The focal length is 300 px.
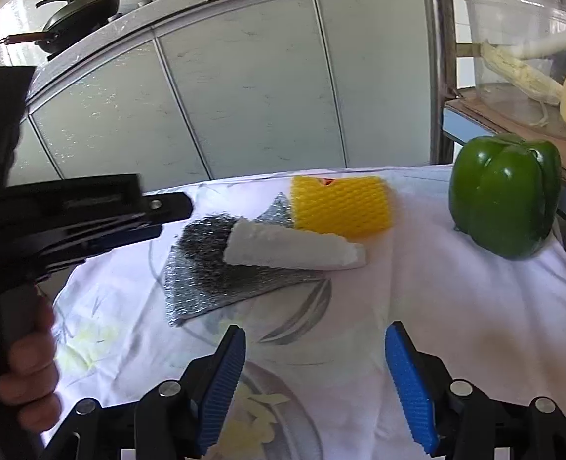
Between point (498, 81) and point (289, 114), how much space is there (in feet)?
1.841

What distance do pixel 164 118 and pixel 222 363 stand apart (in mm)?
747

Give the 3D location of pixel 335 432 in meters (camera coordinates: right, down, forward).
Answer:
(0.027, 0.111, 0.139)

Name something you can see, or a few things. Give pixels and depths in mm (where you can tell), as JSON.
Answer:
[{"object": "crumpled silver foil sheet", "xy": [225, 281], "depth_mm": 220}, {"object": "clear tub", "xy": [546, 63]}, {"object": "green bell pepper", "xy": [503, 194], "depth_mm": 155}, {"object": "metal pole", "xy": [435, 49], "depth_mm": 305}, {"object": "yellow foam net", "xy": [339, 207]}, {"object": "flowered white cloth", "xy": [437, 320], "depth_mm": 171}]

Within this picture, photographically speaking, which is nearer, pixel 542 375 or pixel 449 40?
pixel 542 375

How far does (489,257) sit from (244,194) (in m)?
0.235

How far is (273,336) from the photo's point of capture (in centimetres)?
19.8

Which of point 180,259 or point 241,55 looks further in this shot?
point 241,55

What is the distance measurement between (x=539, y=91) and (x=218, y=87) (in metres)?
0.674

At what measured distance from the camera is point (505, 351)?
0.451ft

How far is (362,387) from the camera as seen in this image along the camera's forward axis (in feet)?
0.510

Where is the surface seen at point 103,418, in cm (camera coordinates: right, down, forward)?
(-5.3, 5.1, 6.3)

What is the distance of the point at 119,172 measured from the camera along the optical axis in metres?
0.744

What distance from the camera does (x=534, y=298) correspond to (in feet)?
0.493

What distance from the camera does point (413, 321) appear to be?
0.176 meters

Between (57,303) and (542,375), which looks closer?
(542,375)

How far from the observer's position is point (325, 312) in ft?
0.661

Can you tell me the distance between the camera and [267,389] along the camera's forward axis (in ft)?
0.559
